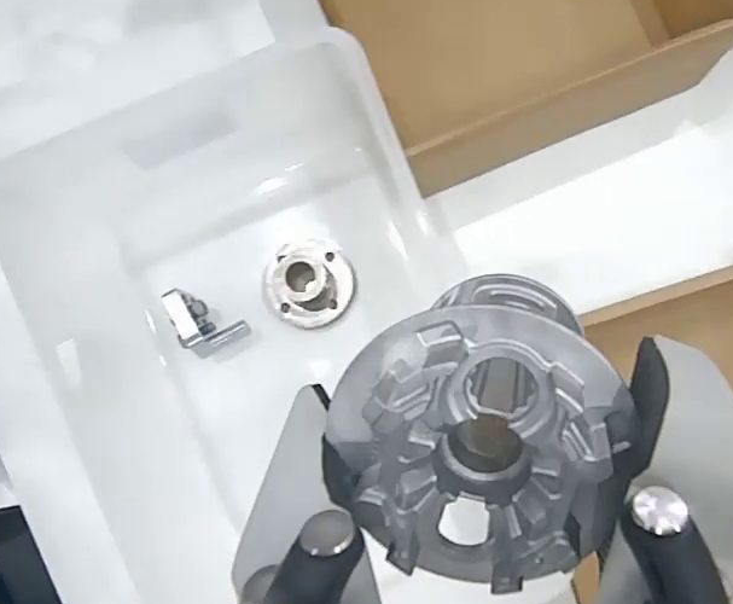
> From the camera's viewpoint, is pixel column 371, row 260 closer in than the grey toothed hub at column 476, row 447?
nope
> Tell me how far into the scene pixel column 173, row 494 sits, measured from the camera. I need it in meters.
0.391 meters, roughly.
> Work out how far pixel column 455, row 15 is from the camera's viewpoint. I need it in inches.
Somewhere near 15.7 inches.
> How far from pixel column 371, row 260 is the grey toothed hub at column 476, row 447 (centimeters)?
About 28.8 centimeters apart.
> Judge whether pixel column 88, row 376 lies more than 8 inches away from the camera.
yep
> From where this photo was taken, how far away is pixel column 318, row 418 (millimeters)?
It's roughly 110 millimeters from the lens.
